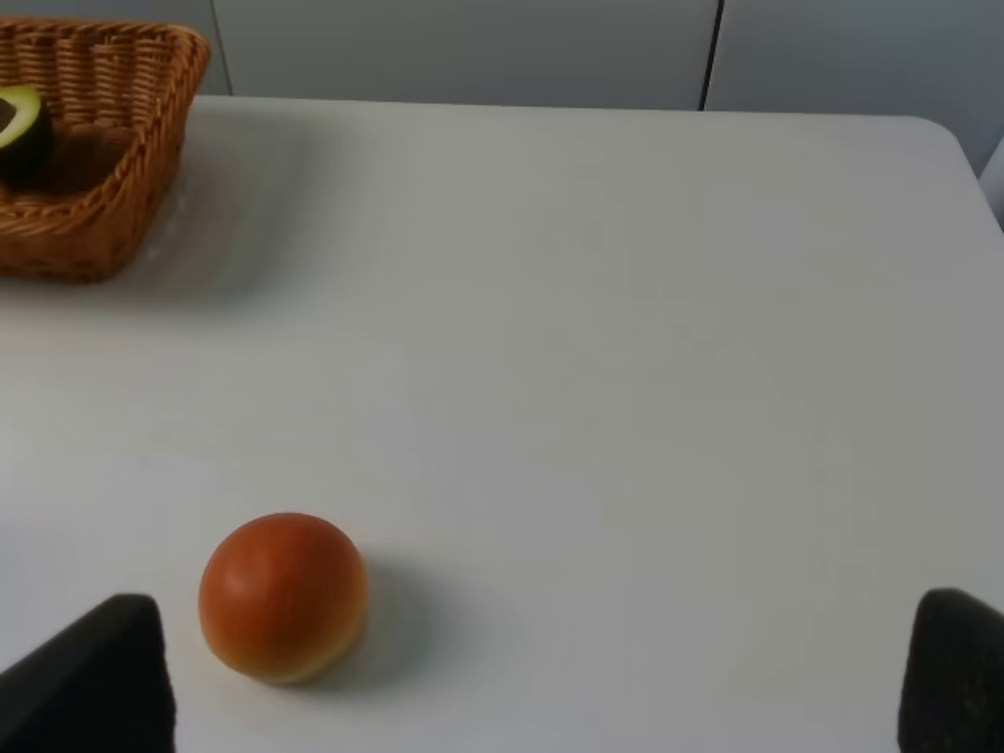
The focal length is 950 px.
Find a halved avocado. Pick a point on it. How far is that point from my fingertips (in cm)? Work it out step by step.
Where the fingertips would meet: at (525, 616), depth ≈ 12.0 cm
Halved avocado: at (25, 121), depth ≈ 54.8 cm
Forward = object depth - fingertip depth = 54.8 - 12.0 = 42.8 cm
Right of the fingertips ≈ -27.5 cm
Down from the fingertips ≈ -17.6 cm
Total distance = sqrt(forward^2 + right^2 + down^2) = sqrt(42.8^2 + (-27.5)^2 + (-17.6)^2) = 53.8 cm
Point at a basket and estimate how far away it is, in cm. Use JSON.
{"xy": [116, 85], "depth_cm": 60.5}
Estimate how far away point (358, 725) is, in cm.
37.1
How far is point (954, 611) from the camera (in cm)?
11.4
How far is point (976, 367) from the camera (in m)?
0.511
